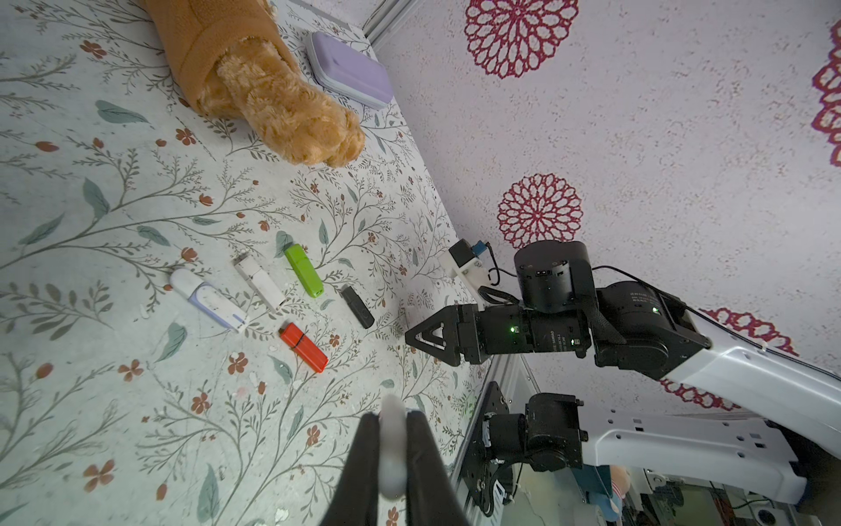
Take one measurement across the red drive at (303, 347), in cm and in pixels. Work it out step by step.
Physical size ≈ 5.7 cm
Edges: (284, 328), (324, 367)
Apparent size = √((324 - 284)² + (367 - 328)²) = 56 px
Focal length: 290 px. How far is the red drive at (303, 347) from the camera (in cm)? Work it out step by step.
Depth = focal length × physical size / apparent size = 290 × 5.7 / 56 = 29.5 cm
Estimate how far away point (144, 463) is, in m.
0.193
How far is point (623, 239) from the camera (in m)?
0.620
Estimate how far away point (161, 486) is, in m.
0.195
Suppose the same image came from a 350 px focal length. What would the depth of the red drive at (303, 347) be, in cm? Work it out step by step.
Depth = focal length × physical size / apparent size = 350 × 5.7 / 56 = 35.6 cm
